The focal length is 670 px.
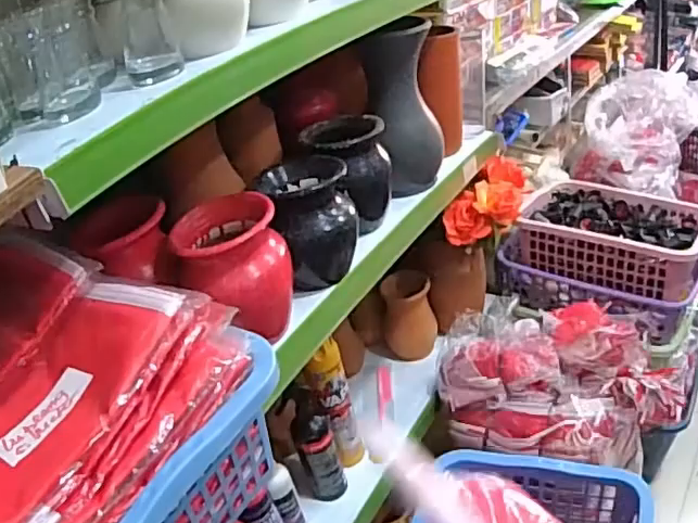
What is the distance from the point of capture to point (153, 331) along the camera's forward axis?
1.647 ft

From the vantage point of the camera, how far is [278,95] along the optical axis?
960 mm

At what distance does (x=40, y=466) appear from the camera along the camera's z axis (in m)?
0.433

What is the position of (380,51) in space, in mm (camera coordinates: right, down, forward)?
(37, -326, 998)

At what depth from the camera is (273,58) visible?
0.691m

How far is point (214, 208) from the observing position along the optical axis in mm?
785

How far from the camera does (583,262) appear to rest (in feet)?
4.370

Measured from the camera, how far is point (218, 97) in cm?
64.8

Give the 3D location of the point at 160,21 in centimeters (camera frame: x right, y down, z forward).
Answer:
(-19.9, -24.7, 63.0)

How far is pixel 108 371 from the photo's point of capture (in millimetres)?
501

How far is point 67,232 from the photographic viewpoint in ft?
2.452

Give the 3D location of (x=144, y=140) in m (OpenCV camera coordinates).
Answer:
(-0.187, -0.113, 0.578)
